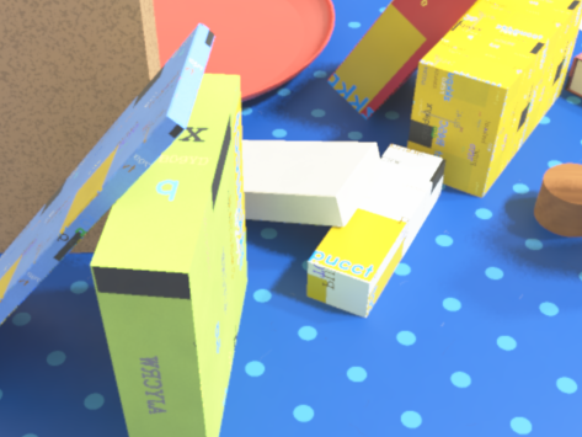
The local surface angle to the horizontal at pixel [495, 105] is 90°.
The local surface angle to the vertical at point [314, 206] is 0°.
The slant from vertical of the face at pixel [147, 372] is 0°.
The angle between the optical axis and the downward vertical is 49°.
